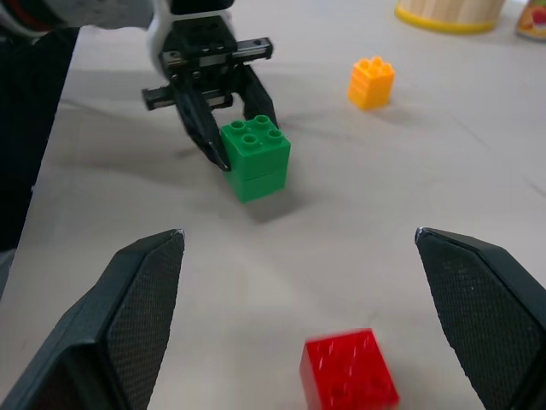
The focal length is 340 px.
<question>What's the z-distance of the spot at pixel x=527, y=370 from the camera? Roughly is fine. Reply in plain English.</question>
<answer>Relative to the camera, the spot at pixel x=527, y=370 sits at a depth of 6 centimetres.</answer>
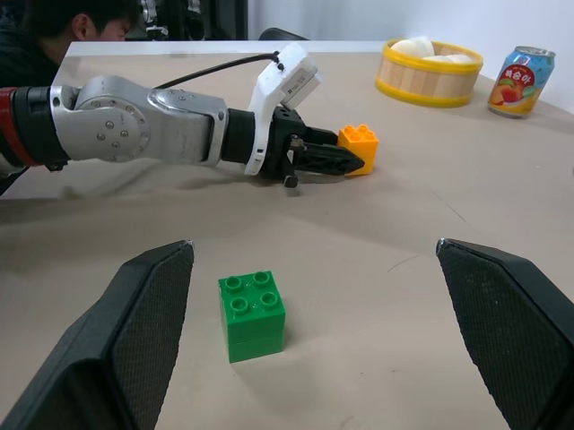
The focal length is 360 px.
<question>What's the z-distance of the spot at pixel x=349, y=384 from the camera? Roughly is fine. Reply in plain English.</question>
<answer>Relative to the camera, the spot at pixel x=349, y=384 sits at a depth of 20 centimetres.</answer>
